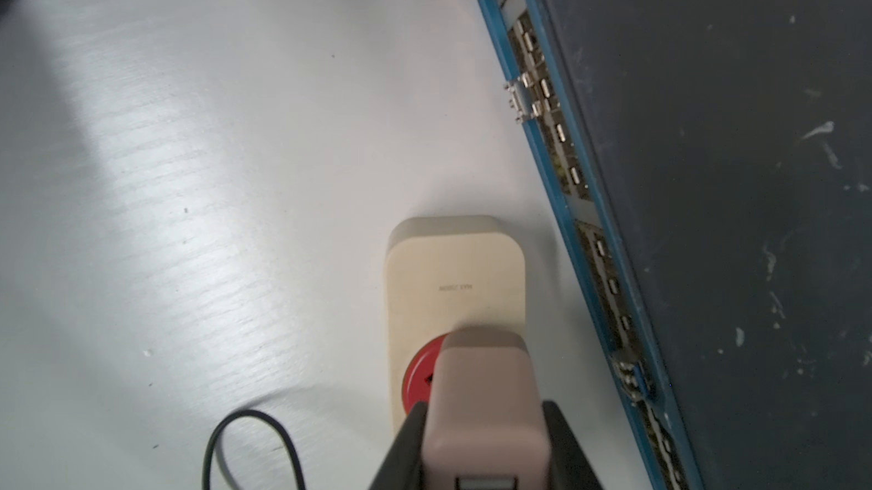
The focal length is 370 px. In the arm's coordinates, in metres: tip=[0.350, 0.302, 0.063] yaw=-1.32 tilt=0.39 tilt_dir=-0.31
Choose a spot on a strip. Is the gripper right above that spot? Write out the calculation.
Strip: at (452, 271)
Where the gripper would land: (485, 420)
Gap right in the image ≈ -0.005 m
Gap up in the image ≈ 0.030 m
Image right, in the arm's axes = (cos(yaw), sin(yaw)) = (cos(-1.32), sin(-1.32)) = (0.248, -0.969)
Image up, in the arm's axes = (-sin(yaw), cos(yaw)) = (0.969, 0.248)
Move = gap right × image right + gap up × image up = -0.005 × (0.248, -0.969) + 0.030 × (0.969, 0.248) = (0.028, 0.012) m
Target = tip + move = (0.350, 0.302) + (0.028, 0.012) = (0.378, 0.314) m
Length of the move = √(0.028² + 0.012²) = 0.030 m
Lined up (within 0.02 m)? 0.030 ≥ 0.02, so no
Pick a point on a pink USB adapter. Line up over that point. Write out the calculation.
Pink USB adapter: at (488, 397)
Where the gripper would land: (485, 420)
Gap right in the image ≈ -0.002 m
Gap up in the image ≈ 0.014 m
Image right, in the arm's axes = (cos(yaw), sin(yaw)) = (cos(-1.32), sin(-1.32)) = (0.248, -0.969)
Image up, in the arm's axes = (-sin(yaw), cos(yaw)) = (0.969, 0.248)
Move = gap right × image right + gap up × image up = -0.002 × (0.248, -0.969) + 0.014 × (0.969, 0.248) = (0.013, 0.005) m
Target = tip + move = (0.350, 0.302) + (0.013, 0.005) = (0.363, 0.307) m
Length of the move = √(0.013² + 0.005²) = 0.014 m
Lined up to begin with (within 0.02 m)? 0.014 < 0.02, so yes
